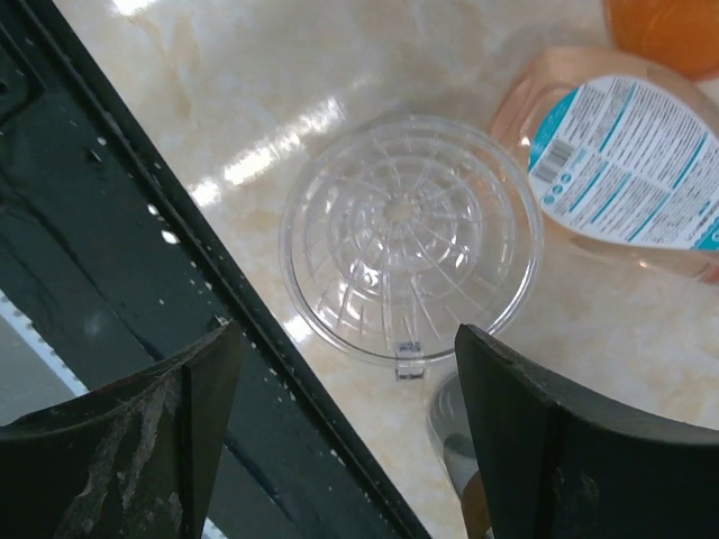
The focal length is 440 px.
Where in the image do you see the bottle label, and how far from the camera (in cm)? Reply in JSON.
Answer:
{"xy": [629, 146], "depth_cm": 19.0}

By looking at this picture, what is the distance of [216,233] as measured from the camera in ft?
0.86

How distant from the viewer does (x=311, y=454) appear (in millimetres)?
313

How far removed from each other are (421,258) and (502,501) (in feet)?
0.57

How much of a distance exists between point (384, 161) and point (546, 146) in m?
0.09

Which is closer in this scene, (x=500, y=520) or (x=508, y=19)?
(x=500, y=520)

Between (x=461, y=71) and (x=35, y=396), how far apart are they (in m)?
0.34

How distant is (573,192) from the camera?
200mm

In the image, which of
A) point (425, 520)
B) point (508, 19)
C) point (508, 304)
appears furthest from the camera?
point (425, 520)

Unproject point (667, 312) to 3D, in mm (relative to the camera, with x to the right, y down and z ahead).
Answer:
(194, 25, 274)

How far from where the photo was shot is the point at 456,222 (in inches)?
10.09

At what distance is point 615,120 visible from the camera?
187 millimetres

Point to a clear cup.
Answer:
[410,236]

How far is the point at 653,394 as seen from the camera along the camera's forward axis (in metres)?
0.29

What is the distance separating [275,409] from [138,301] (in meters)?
0.11

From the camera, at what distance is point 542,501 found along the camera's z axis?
8.2 cm

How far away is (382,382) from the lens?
0.969ft

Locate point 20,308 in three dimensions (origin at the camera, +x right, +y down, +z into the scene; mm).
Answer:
(-212, 22, 272)

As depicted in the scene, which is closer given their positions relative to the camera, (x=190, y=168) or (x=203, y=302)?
(x=190, y=168)
